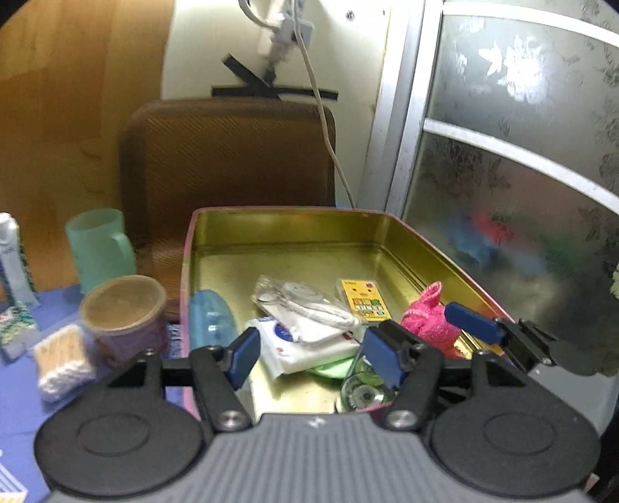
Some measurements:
Query: Quick sanity check: the brown-rimmed cup @ 124,310 more than 0.46 m out from the camera? Answer yes or no.
Result: no
Query: Quick sanity check: the yellow card pack @ 362,301 more than 0.2 m out from the camera? Answer yes or no.
Result: yes
Query: Quick sanity check: the point at 271,408 more than 0.4 m out from the camera? Answer yes or no.
Result: no
Query: Quick sanity check: the pink knitted cloth @ 426,321 more than 0.11 m out from the camera? Answer yes or no.
Result: yes
Query: Quick sanity check: the gold-lined tin @ 294,228 more than 0.3 m out from the camera? Answer yes or no.
Result: yes
Query: Quick sanity check: the green mug @ 99,248 more than 0.54 m out from the camera? Answer yes or no.
Result: no
Query: If you measured from the camera, would the point at 336,356 or the point at 221,461 be closer?
Result: the point at 221,461
